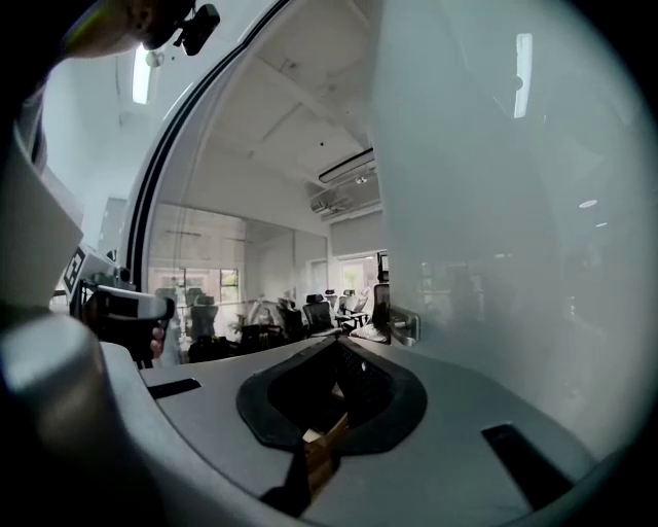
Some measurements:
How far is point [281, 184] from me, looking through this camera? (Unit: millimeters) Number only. 3159
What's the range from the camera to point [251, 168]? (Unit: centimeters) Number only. 263.7
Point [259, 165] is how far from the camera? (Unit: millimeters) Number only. 2759
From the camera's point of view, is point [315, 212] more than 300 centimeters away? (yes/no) yes
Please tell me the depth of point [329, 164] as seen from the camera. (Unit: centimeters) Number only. 294.1
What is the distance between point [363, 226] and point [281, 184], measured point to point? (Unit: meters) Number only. 2.168
